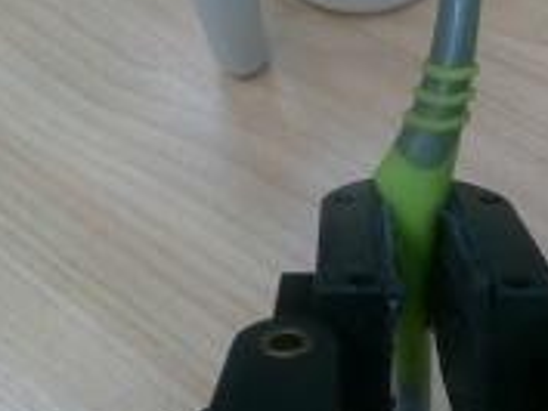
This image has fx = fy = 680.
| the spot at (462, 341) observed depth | 83 mm |
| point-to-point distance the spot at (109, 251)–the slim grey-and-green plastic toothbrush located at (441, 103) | 140 mm |
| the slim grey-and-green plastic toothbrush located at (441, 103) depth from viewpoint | 90 mm |
